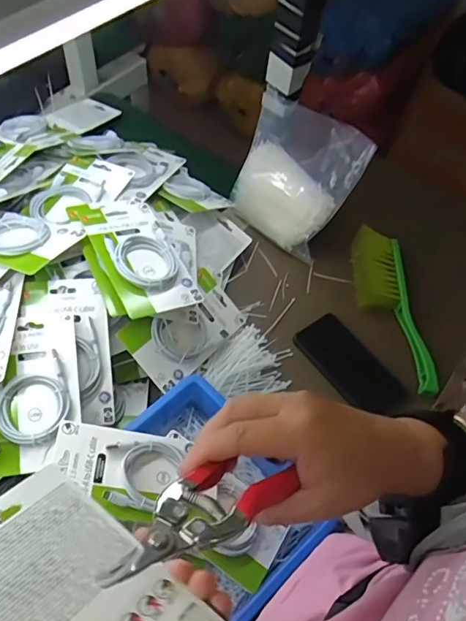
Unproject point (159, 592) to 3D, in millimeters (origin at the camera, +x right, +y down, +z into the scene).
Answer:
(-43, 163, 253)

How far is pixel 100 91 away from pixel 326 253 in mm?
571

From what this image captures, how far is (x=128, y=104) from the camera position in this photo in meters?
1.05

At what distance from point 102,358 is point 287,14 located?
1.579 ft

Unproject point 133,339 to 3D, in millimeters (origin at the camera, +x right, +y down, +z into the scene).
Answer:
(-124, 37, 585)

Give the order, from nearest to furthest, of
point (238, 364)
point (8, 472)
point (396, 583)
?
point (396, 583) → point (8, 472) → point (238, 364)

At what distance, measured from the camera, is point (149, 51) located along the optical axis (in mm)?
2076

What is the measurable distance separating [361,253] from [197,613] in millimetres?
622

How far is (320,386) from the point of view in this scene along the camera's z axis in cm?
67.3

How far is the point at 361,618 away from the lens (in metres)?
0.28

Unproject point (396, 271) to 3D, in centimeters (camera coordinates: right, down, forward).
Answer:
(25.5, -5.8, 76.4)

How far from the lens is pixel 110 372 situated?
56.5cm

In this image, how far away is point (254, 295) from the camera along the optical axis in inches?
29.46

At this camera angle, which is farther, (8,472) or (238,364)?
(238,364)

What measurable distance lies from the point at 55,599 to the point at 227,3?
2.14 meters

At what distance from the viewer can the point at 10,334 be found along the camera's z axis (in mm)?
526

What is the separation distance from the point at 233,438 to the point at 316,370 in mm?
446

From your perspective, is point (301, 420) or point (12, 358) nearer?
point (301, 420)

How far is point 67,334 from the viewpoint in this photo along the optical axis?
1.800 ft

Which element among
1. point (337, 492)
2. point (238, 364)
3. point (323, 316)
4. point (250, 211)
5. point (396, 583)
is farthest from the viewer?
point (250, 211)

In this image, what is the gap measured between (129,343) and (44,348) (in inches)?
3.93

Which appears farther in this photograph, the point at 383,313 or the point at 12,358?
the point at 383,313

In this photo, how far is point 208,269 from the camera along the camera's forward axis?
2.335 feet
